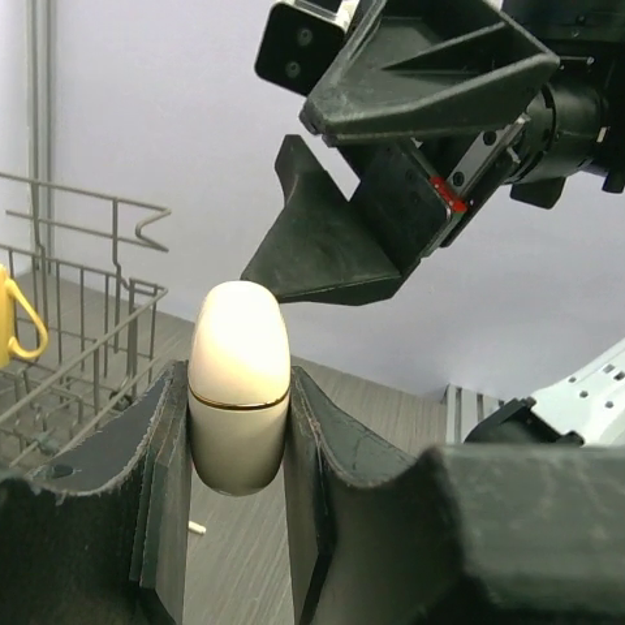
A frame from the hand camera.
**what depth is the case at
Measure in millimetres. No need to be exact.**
108

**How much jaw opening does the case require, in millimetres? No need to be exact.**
22

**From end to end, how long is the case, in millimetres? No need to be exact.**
50

